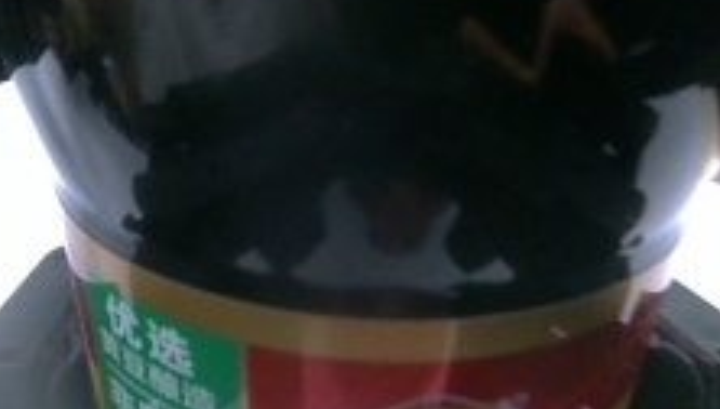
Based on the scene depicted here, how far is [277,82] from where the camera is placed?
1.77 inches

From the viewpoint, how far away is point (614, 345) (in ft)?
0.21

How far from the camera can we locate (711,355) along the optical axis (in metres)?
0.08

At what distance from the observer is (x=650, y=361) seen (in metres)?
0.08

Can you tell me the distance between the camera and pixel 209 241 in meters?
0.05

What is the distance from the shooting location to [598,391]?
65mm

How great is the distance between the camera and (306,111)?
0.149 feet

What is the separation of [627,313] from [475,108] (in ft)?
0.09

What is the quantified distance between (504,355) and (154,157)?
1.22 inches

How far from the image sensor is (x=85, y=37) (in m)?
0.05

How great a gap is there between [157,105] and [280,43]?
1.0 centimetres

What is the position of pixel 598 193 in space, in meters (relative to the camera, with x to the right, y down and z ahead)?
(0.017, -0.001, 0.052)

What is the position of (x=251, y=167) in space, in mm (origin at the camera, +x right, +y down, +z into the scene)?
(-7, -3, 48)

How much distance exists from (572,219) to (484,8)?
17 millimetres

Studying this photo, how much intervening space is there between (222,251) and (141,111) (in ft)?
0.04

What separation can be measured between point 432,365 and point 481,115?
0.02 metres

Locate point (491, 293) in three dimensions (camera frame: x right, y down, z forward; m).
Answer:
(0.010, 0.007, 0.054)

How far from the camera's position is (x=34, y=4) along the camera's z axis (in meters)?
0.05
